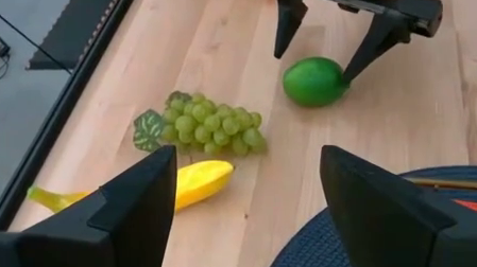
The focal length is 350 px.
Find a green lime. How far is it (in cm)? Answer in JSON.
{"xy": [313, 84], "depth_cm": 35.9}
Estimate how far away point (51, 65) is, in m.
2.19
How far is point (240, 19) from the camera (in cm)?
50.9
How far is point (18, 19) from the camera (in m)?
2.70
